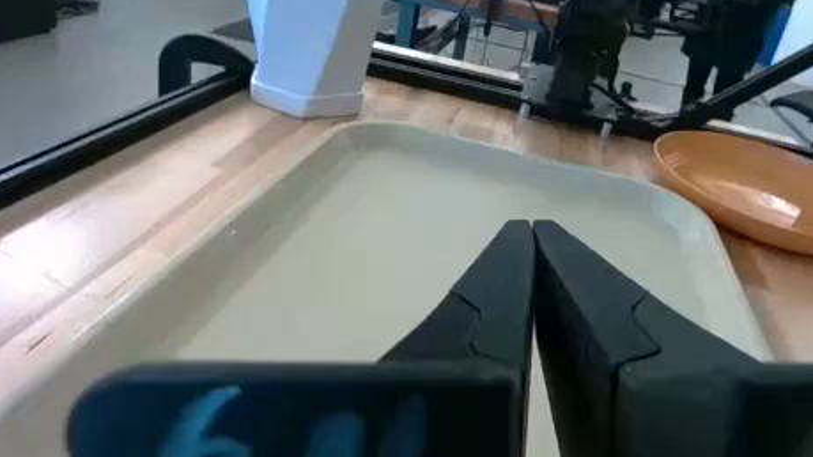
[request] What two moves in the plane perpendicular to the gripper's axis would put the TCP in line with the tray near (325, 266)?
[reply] Left by 11.7cm, down by 14.8cm
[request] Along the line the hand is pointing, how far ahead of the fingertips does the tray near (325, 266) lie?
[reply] 23.4cm
